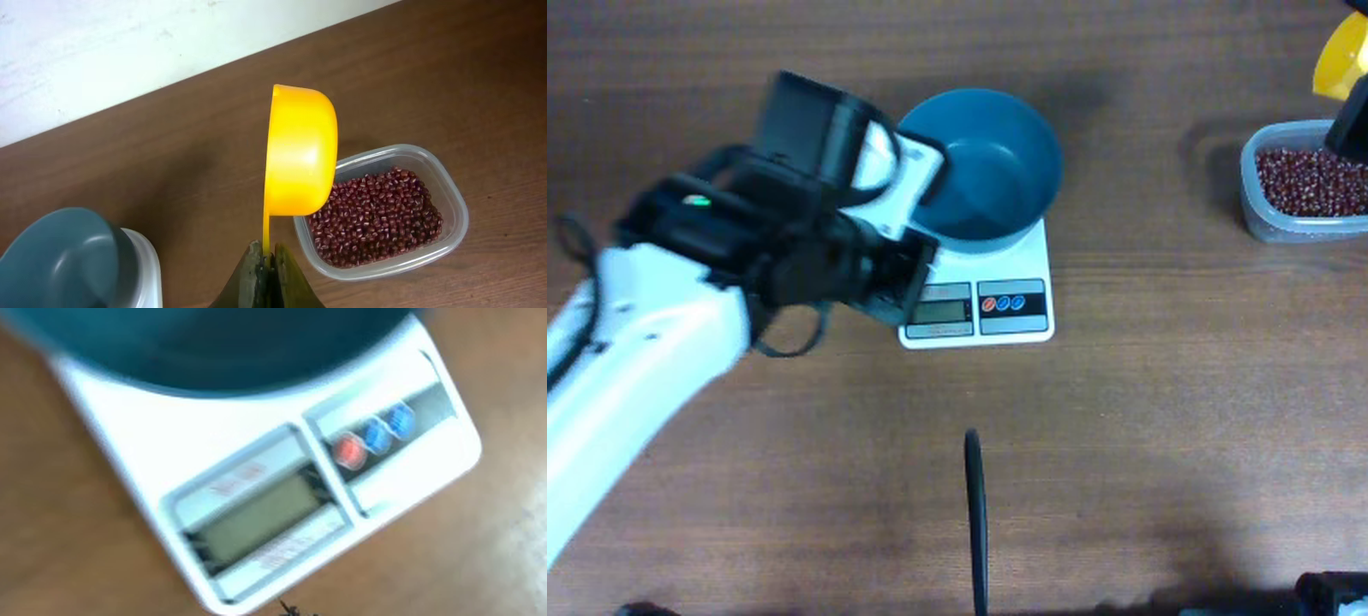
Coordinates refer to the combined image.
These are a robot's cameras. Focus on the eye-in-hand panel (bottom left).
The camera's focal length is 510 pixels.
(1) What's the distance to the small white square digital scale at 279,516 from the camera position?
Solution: 23 centimeters.
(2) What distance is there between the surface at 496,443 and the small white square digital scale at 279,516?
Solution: 13 centimeters.
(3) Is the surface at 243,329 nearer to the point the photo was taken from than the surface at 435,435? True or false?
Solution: True.
